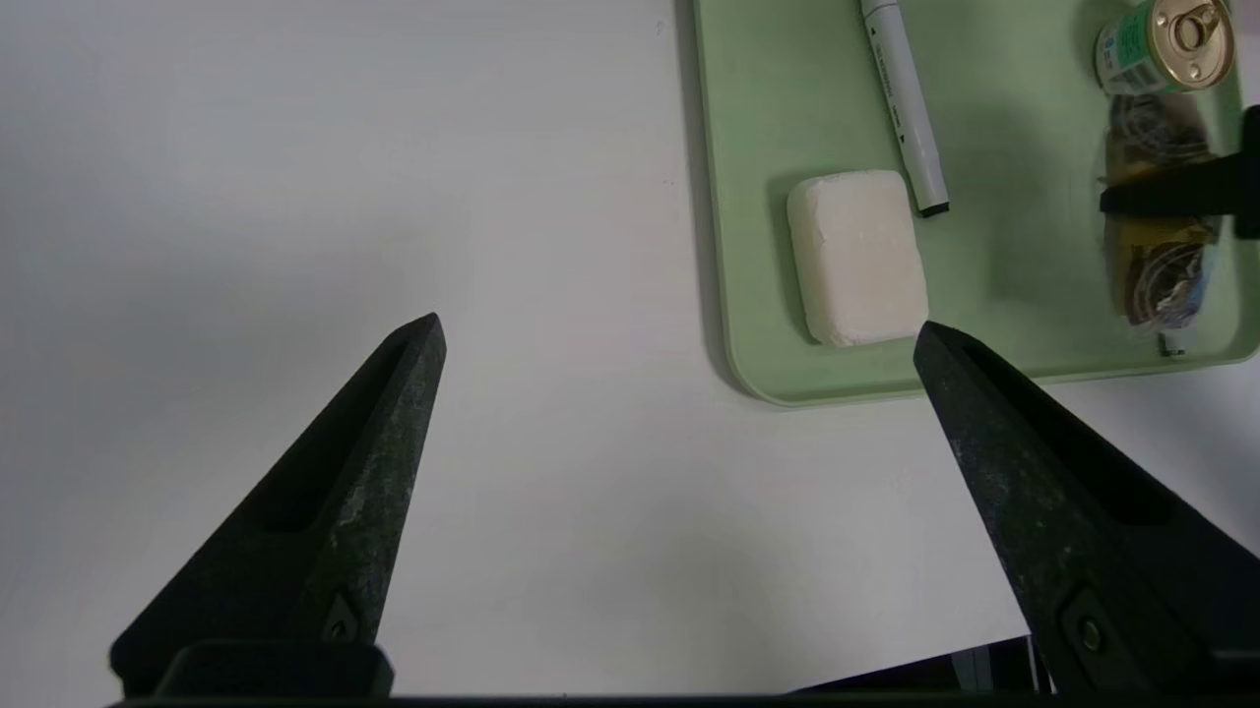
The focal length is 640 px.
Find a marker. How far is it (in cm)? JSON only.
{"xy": [929, 190], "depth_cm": 34.0}
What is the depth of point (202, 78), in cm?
26.6
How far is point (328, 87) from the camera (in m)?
0.279
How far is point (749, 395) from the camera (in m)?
0.321
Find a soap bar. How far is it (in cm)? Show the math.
Position in the image: (859, 266)
Opposite edges: (843, 173), (872, 342)
Span in pixels = √((872 − 843)² + (342 − 173)²) = 171 px
Real span ≈ 8.4 cm
Distance = focal length × real span ÷ span in pixels = 640 × 8.4 ÷ 171 = 31.4 cm
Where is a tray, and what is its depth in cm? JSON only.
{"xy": [1004, 50], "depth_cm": 37.9}
